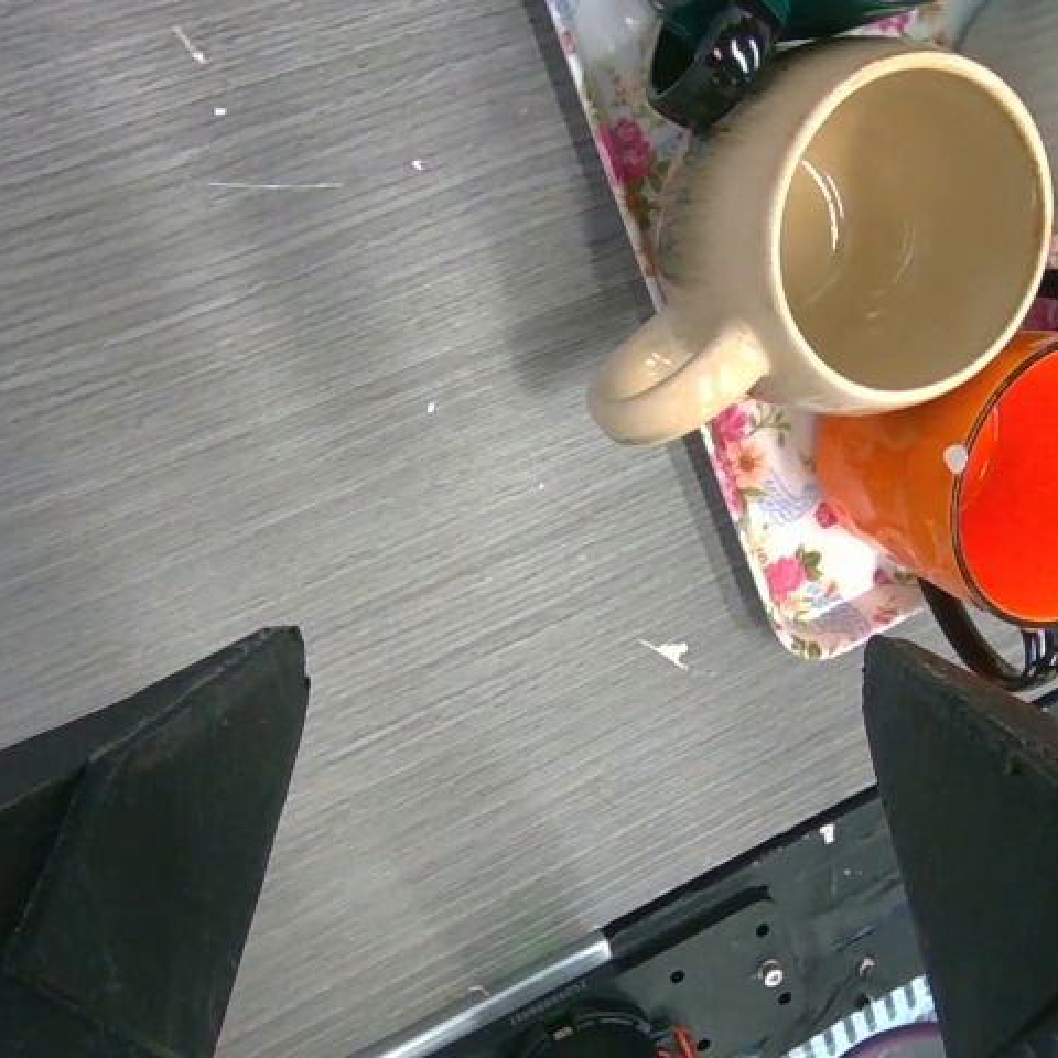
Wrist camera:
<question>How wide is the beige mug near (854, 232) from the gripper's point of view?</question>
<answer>4.1 in</answer>
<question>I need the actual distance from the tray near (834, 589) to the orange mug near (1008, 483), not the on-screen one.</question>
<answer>2.9 in</answer>
